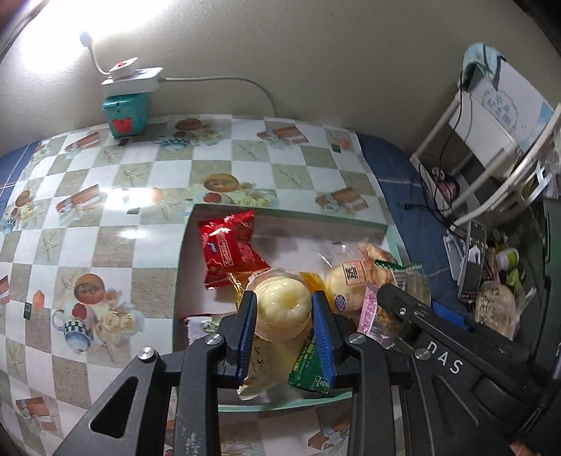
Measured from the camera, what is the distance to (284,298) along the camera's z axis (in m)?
0.12

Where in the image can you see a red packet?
[230,252]

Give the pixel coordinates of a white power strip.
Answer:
(132,83)

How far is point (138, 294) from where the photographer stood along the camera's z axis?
0.21 metres

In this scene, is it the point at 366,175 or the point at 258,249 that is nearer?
the point at 258,249

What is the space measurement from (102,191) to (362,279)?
0.39 metres

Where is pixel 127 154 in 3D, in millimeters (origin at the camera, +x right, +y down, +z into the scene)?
(-268, -133, 312)

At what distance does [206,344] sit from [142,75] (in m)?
0.41

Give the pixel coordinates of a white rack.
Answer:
(501,135)

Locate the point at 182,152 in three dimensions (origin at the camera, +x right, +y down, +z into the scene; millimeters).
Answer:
(-166, -130, 340)

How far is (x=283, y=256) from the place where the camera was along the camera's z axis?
283 mm

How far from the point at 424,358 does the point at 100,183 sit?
418 millimetres

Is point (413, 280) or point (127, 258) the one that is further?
point (127, 258)

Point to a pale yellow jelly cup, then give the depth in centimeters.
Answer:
(281, 307), 11.4 centimeters

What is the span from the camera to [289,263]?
11.02 inches

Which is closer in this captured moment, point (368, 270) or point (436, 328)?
point (436, 328)

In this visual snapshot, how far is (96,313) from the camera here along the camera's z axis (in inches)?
7.17

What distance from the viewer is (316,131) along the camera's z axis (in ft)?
1.48

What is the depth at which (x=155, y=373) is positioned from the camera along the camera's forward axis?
5.3cm

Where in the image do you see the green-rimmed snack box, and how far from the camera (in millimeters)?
[282, 212], 289 millimeters

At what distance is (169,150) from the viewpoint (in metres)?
0.34

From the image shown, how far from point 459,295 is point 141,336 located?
1.704 ft
